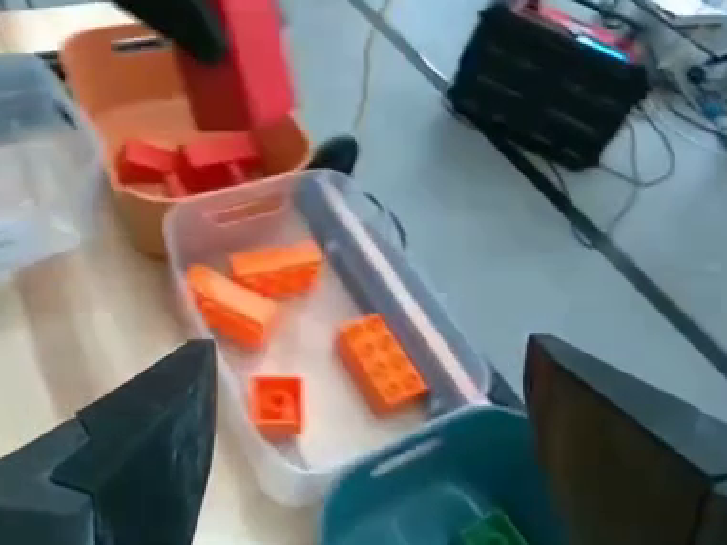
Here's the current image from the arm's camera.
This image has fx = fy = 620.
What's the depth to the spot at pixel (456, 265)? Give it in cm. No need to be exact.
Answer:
approx. 174 cm
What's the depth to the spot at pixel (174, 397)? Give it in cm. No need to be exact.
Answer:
approx. 8 cm
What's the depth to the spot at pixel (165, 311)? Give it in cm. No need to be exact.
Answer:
approx. 43 cm
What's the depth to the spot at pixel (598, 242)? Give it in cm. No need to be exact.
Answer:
approx. 195 cm
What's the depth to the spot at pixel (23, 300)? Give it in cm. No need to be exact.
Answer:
approx. 41 cm
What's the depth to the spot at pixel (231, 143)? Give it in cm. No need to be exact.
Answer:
approx. 51 cm
